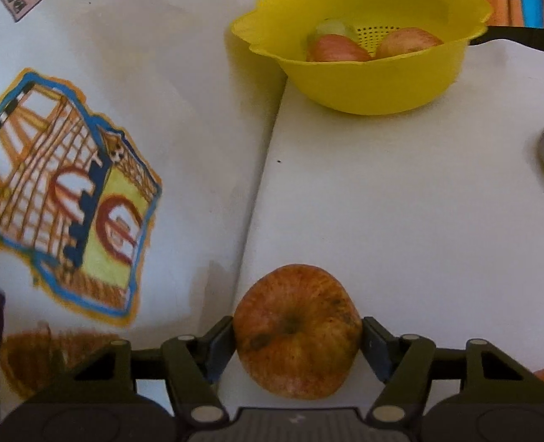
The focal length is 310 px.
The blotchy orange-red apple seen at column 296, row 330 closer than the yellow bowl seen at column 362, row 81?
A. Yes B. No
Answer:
A
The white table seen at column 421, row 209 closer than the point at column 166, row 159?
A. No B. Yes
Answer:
A
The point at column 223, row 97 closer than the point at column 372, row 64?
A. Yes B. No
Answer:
B
